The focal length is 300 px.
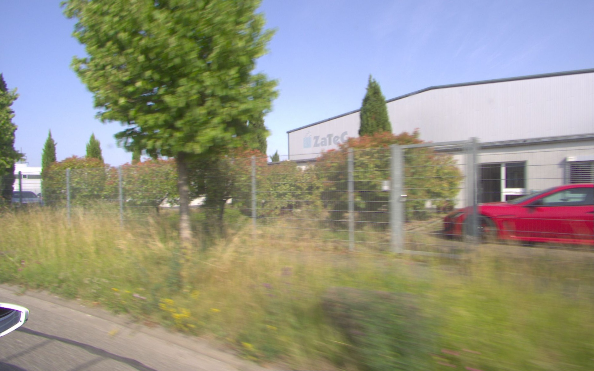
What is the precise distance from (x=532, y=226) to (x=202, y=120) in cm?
703

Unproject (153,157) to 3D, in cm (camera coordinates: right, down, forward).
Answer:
(-239, -54, 506)

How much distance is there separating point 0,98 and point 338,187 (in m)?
9.77

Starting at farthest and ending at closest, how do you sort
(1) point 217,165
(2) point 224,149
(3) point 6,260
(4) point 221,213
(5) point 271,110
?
(4) point 221,213
(1) point 217,165
(3) point 6,260
(2) point 224,149
(5) point 271,110

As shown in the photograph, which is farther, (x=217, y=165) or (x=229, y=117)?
(x=217, y=165)

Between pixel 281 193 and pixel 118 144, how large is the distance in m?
12.6

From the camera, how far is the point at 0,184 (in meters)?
13.8

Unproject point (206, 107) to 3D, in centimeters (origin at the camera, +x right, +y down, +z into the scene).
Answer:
(-109, -97, 367)

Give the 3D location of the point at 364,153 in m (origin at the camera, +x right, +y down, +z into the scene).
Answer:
(1.60, -0.86, 7.24)

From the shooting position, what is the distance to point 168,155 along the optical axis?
188 inches

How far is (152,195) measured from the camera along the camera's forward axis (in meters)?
9.67

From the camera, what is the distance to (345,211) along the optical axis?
10162 mm

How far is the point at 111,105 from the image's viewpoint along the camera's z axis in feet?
11.7

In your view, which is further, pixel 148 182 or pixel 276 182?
pixel 276 182

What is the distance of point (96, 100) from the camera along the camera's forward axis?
377 cm

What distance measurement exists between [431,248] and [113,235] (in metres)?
6.44

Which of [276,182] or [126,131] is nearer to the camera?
[126,131]

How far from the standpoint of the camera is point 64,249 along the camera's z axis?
5.60m

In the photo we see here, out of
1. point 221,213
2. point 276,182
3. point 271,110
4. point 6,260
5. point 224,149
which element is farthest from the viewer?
point 276,182

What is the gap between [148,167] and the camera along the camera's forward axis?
9.82 meters

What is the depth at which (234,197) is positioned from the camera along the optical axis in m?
8.53

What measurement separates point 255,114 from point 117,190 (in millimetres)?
8177

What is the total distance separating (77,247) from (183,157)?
2699mm
